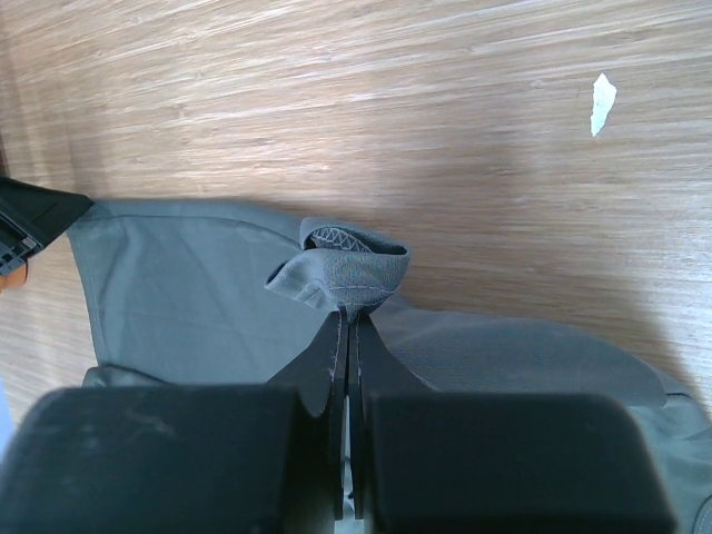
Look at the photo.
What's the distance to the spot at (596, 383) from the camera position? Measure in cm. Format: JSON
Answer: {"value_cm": 23.9}
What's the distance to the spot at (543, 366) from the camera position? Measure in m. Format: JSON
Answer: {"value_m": 0.257}
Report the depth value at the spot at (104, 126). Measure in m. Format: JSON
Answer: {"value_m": 0.412}
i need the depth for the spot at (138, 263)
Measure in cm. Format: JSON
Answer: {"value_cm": 43.5}
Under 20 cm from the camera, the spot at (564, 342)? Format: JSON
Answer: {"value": false}
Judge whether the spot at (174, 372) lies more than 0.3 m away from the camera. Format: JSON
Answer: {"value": true}
